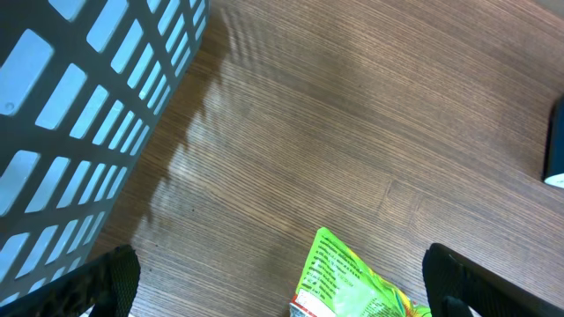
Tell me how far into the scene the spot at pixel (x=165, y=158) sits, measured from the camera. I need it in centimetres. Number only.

27.4

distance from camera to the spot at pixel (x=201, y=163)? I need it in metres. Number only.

0.278

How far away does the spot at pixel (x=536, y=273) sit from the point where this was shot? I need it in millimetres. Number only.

301

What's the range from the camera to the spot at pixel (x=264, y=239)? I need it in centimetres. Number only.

27.4

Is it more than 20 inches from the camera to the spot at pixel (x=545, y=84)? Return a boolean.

False

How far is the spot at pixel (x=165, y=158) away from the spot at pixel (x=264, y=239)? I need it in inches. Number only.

4.9

